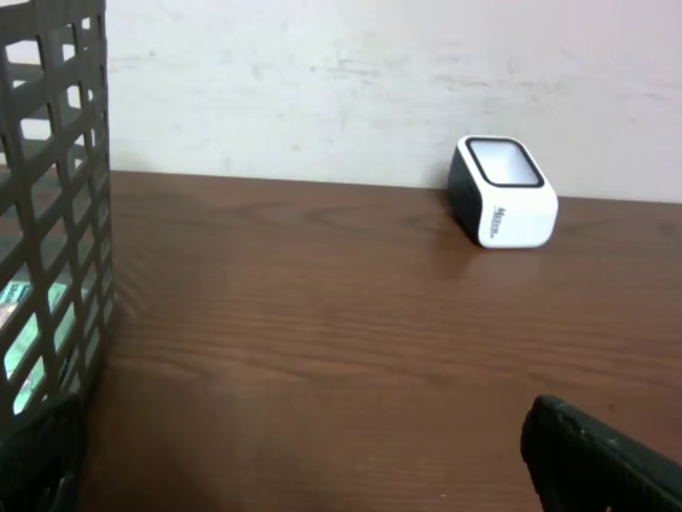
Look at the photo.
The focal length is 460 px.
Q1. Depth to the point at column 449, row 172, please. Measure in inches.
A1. 23

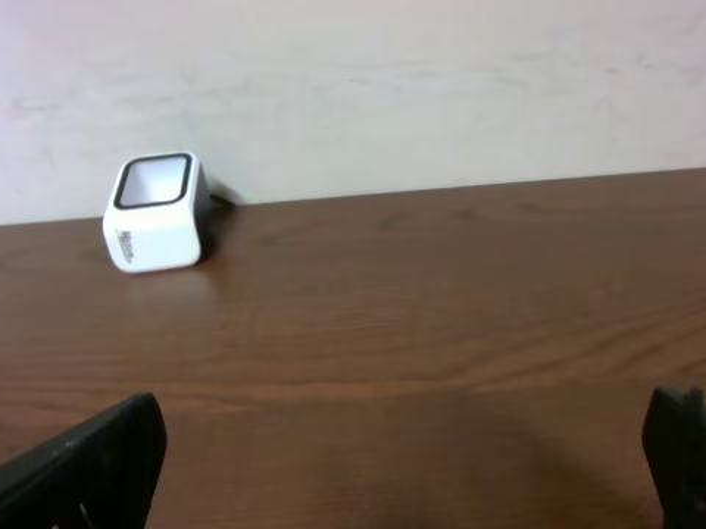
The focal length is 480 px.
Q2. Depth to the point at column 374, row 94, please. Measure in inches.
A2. 21

